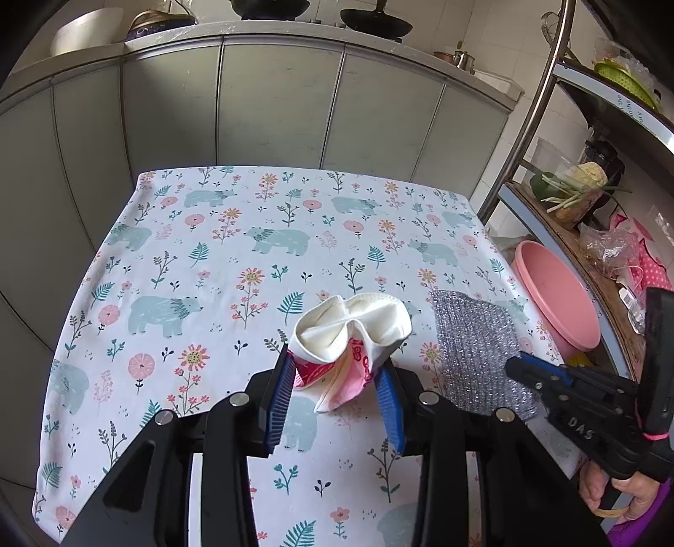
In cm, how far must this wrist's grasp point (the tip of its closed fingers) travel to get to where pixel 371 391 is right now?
6.0

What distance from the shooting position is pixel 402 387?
0.281 ft

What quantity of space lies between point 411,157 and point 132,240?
3.354 feet

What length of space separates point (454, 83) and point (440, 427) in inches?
43.40

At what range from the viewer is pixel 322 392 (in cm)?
15.1

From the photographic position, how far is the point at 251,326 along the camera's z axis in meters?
0.184

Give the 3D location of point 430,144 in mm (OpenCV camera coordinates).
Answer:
(392, -581, 899)

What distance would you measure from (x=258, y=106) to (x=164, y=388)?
2.878 ft

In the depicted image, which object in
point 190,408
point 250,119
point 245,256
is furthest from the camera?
point 250,119

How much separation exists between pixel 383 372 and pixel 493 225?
3.986 ft

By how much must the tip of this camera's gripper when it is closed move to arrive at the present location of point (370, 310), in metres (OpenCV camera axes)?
(0.015, -0.025, -0.022)

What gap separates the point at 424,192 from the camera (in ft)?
1.226

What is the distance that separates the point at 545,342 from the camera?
222 millimetres

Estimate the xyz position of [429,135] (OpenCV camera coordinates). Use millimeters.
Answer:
(376, -604, 864)

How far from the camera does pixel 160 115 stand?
1.962 ft

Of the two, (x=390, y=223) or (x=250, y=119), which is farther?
(x=250, y=119)

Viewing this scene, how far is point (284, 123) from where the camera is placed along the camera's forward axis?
0.758m

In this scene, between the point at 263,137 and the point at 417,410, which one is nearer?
the point at 417,410

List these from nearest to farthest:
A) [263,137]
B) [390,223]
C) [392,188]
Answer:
[390,223] < [392,188] < [263,137]

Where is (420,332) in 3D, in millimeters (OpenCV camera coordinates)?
(73, 39, 212)

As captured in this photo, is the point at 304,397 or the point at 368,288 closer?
the point at 304,397

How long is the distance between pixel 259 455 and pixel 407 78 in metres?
1.030

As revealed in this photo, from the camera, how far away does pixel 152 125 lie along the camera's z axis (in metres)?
0.613

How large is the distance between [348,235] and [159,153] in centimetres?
90.4

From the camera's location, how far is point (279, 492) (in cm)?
11.2

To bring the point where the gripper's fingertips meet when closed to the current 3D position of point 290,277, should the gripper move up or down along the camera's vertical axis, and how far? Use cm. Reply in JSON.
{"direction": "up", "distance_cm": 4.2}

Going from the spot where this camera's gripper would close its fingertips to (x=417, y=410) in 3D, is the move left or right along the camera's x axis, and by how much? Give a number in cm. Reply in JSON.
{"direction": "right", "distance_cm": 2.7}
